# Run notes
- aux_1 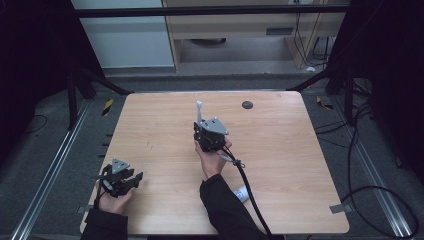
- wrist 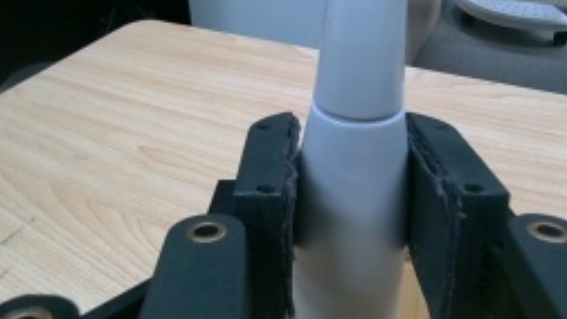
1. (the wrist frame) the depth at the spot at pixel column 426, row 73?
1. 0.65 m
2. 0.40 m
2
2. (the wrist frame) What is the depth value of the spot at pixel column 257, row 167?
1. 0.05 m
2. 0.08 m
2
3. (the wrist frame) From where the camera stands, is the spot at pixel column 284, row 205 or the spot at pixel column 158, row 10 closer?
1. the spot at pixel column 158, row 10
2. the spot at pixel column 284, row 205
2
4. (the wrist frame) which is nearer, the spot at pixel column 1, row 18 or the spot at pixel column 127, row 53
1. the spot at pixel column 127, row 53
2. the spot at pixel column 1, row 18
1
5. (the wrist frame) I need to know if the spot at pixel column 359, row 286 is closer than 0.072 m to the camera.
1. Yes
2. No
2
